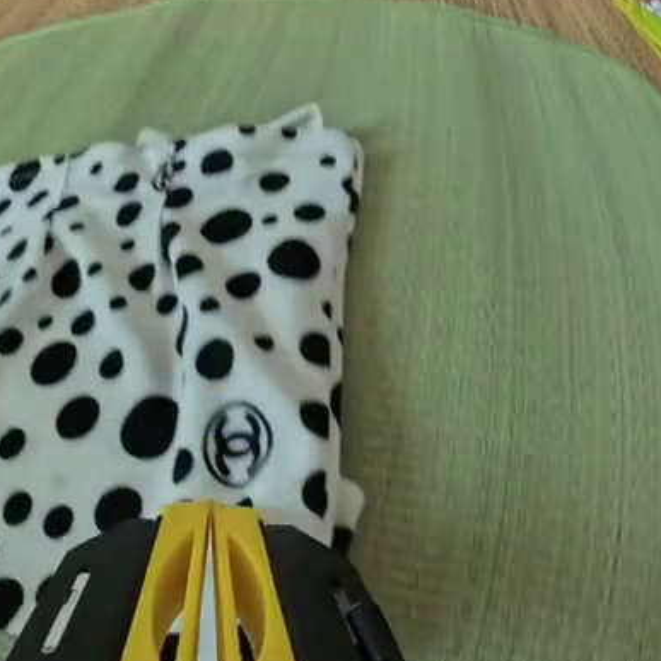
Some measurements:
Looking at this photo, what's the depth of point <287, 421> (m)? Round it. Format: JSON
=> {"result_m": 0.21}
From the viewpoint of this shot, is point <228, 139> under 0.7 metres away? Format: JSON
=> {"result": true}
